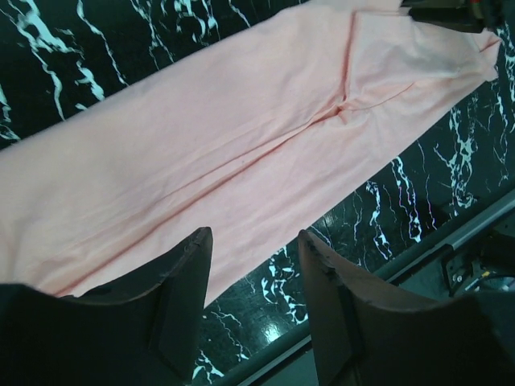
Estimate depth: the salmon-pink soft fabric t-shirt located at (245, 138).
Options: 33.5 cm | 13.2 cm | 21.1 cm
33.5 cm

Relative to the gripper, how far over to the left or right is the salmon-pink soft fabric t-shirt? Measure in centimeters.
1.3 cm left.

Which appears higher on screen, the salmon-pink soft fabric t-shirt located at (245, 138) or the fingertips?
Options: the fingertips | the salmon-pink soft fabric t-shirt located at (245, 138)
the salmon-pink soft fabric t-shirt located at (245, 138)

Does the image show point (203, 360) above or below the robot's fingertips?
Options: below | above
below

